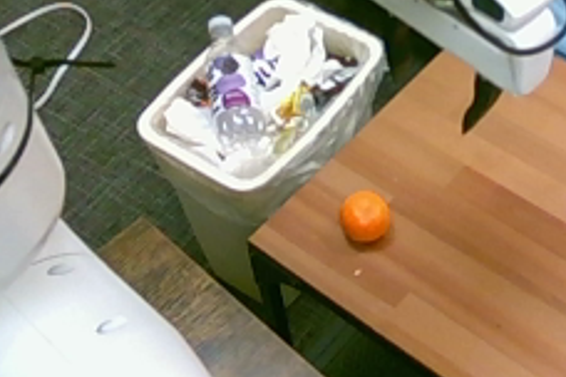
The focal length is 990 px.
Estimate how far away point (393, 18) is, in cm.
91.9
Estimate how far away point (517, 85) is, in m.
0.822
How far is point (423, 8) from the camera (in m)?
0.866
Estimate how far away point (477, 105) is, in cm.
89.2
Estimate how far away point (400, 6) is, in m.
0.888
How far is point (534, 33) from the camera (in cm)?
79.6
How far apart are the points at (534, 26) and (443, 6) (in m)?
0.091
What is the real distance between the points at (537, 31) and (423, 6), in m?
0.115
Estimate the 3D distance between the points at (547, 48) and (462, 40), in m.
0.075
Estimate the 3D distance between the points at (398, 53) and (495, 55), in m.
0.141
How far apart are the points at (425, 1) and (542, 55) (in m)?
0.115
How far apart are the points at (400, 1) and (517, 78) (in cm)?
13.7
